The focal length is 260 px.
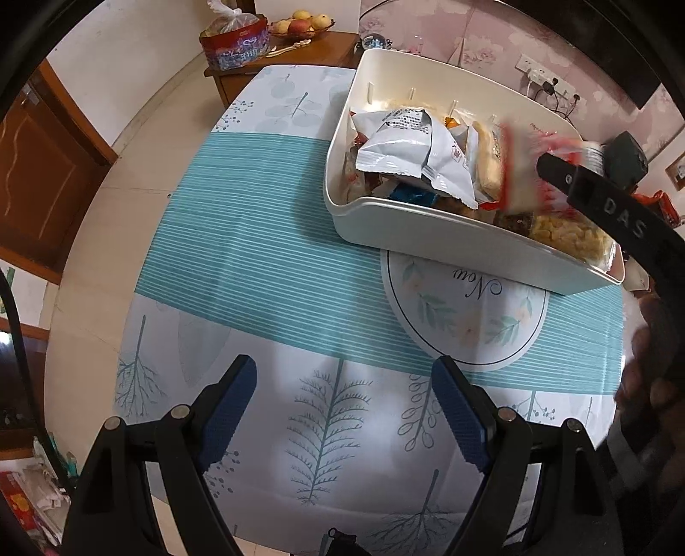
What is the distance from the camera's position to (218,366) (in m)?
0.211

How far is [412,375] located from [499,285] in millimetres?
129

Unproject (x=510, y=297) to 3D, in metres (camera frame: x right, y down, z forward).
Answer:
(0.174, 0.007, 0.231)

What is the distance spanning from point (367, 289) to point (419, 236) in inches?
2.67

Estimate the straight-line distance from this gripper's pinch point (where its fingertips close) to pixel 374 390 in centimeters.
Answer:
9.7

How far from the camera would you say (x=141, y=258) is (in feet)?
3.050

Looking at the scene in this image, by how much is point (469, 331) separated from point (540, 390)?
11.7 cm

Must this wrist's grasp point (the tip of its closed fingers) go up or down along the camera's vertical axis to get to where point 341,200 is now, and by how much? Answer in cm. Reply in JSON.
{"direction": "up", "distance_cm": 10.3}

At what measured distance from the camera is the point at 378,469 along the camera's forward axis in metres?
0.191

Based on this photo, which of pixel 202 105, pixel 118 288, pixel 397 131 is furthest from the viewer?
pixel 202 105

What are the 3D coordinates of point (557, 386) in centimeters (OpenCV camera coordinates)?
(24.4, 10.8, 20.7)

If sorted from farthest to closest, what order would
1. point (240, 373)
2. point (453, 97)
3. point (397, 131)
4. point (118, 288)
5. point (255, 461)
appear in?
point (118, 288), point (453, 97), point (255, 461), point (397, 131), point (240, 373)

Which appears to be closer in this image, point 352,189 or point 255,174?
point 352,189

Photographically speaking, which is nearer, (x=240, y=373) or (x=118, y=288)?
(x=240, y=373)

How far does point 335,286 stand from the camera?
231 millimetres

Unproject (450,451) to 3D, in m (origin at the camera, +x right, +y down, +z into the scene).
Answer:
(0.101, 0.148, 0.194)

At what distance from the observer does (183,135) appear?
1.119 m

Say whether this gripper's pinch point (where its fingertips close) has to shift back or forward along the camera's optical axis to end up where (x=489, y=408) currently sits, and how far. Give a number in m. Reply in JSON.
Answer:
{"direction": "back", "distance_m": 0.055}

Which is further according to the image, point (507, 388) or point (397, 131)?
point (507, 388)

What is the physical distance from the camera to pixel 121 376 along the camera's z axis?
0.661 ft

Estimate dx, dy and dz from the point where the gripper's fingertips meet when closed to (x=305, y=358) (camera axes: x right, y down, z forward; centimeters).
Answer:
(-2.9, 2.2, 8.5)

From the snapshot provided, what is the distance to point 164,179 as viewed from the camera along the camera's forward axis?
1.037m

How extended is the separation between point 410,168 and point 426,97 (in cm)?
22.4

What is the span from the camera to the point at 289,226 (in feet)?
0.803

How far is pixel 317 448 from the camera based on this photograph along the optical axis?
0.196m

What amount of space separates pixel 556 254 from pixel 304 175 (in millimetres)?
252

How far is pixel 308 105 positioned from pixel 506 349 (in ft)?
1.250
